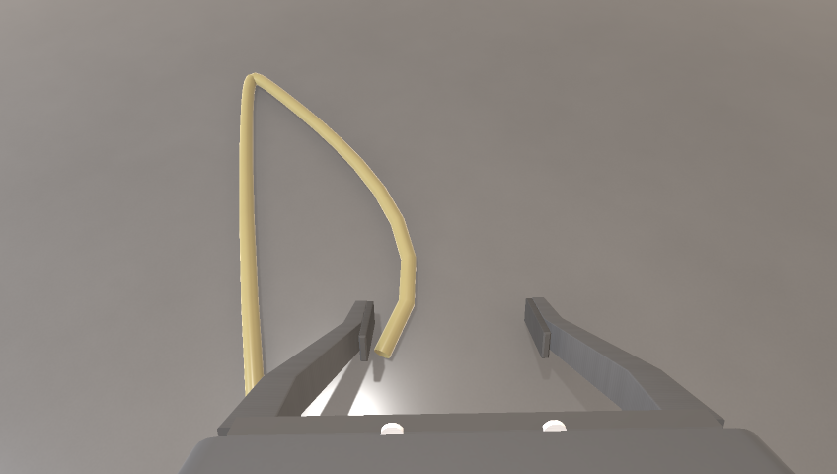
The separation between the fingertips and the surface at x=707, y=150 measures 6.3 inches.
The distance from the fingertips to the surface at x=29, y=80 is 11.2 inches.
Before approaching the surface at x=31, y=123, the arm must first move 8.7 inches left and 2.4 inches up.
For the fingertips to be even with the surface at x=31, y=123, the arm must advance 3.7 inches.
